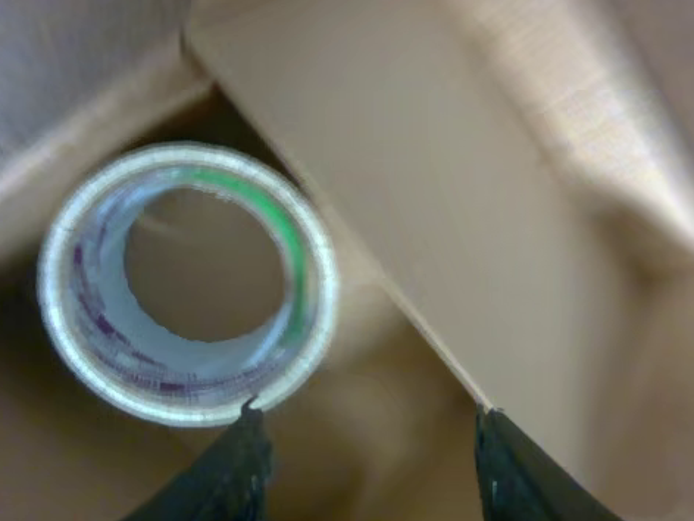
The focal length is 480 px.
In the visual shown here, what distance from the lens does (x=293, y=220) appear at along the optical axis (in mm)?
154

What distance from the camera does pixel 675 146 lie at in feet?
0.760

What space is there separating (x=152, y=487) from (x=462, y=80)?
22.1 cm

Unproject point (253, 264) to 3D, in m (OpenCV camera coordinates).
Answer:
(-0.042, 0.002, 0.222)

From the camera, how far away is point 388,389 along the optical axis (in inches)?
9.55

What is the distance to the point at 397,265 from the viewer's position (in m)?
0.141

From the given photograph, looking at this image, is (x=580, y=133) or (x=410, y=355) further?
(x=410, y=355)

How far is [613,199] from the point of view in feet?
0.682

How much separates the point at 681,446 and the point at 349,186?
0.270m

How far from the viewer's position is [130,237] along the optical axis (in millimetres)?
215

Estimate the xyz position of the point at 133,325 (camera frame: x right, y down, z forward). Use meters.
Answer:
(-0.088, 0.027, 0.202)

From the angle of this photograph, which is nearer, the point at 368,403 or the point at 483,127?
the point at 483,127

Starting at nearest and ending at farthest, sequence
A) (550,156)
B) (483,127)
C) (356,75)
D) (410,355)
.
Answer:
(356,75) < (483,127) < (550,156) < (410,355)

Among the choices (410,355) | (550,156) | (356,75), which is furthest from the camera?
(410,355)

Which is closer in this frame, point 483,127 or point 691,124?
point 483,127

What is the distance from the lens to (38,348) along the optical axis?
0.674 feet

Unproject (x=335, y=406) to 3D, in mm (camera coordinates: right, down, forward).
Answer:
(-5, 74, 242)

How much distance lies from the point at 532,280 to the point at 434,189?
5.6 centimetres

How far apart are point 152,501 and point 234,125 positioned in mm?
168

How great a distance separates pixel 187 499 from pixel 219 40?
109 millimetres

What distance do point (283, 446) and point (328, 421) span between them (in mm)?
26

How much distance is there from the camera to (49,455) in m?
0.182

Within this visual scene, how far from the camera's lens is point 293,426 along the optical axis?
242 mm
